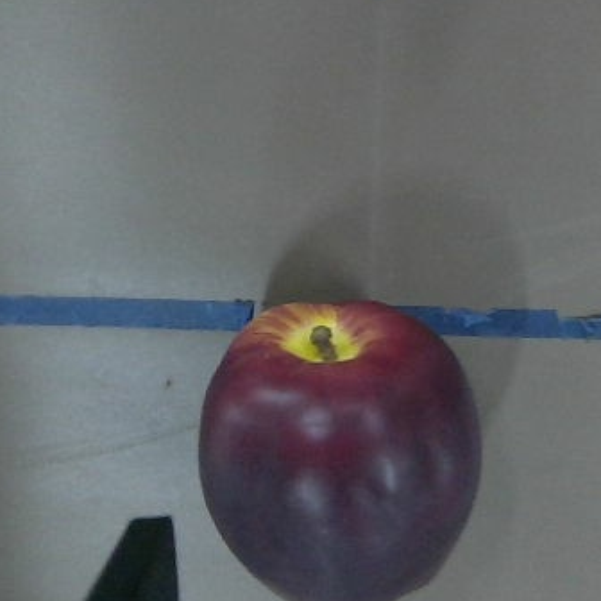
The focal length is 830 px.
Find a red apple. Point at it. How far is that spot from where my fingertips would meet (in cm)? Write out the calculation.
Where the fingertips would meet: pixel (422, 532), depth ≈ 16.0 cm
Red apple: pixel (340, 437), depth ≈ 20.3 cm
Forward = object depth − fingertip depth = 20.3 − 16.0 = 4.3 cm
Right of the fingertips ≈ -1.7 cm
Down from the fingertips ≈ -0.8 cm
Total distance = √(forward² + right² + down²) = √(4.3² + (-1.7)² + (-0.8)²) = 4.7 cm
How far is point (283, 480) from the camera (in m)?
0.206
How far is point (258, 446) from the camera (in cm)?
20.8
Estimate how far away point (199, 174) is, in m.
0.249
